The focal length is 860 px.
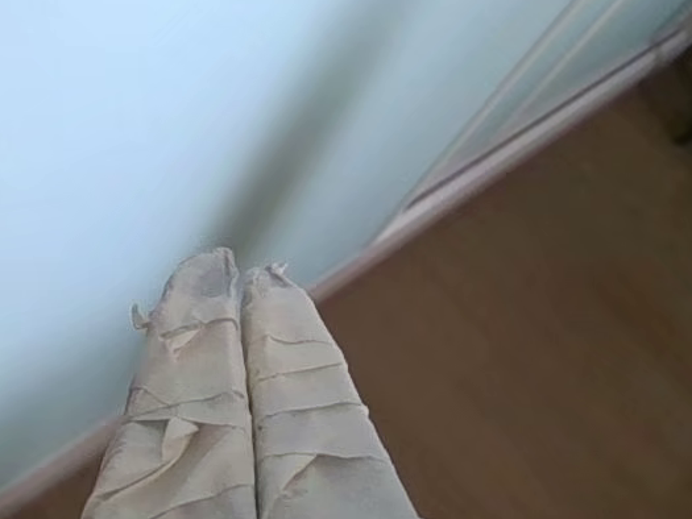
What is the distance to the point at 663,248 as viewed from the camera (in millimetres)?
1811

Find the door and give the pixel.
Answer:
[148, 59]

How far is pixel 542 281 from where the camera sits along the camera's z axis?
160.9 centimetres

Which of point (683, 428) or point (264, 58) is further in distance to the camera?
point (683, 428)

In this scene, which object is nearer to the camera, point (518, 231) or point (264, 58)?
point (264, 58)

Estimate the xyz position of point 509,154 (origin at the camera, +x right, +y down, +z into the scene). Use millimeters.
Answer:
(285, -185, 1692)

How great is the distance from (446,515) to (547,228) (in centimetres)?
65.3

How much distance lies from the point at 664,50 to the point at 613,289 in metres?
0.715

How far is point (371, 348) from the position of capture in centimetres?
135.3

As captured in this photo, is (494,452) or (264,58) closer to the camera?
(264,58)

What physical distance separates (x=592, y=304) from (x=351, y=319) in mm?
489

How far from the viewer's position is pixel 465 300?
1.503m

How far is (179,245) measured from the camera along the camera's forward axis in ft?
2.224

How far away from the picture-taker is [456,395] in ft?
4.519

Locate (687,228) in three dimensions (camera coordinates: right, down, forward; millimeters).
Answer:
(649, -53, 1883)

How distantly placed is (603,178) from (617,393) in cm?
50.1

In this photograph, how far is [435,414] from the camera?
1.338m

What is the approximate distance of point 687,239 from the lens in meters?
1.861
